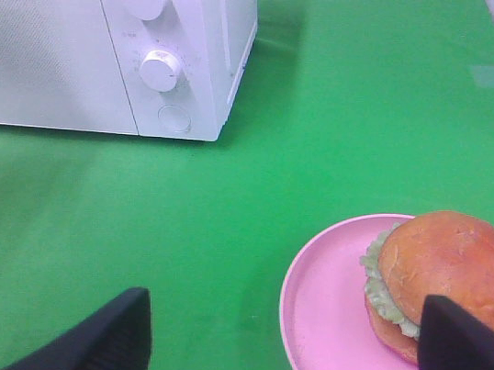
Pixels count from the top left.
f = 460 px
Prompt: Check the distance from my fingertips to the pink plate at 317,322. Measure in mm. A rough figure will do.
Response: Around 270mm.

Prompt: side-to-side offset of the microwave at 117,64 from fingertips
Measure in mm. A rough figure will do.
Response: 163mm left.

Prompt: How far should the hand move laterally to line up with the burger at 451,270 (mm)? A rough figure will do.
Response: 113mm right.

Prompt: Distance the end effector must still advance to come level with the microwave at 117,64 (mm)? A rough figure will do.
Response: Around 376mm.

